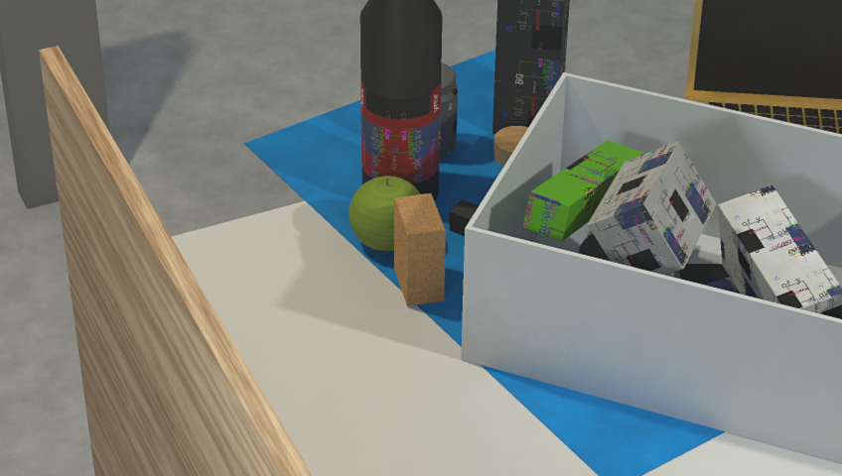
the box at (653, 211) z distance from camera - 185 centimeters
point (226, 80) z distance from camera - 392 centimeters
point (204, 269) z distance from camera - 210 centimeters
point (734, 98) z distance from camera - 235 centimeters
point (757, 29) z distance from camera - 230 centimeters
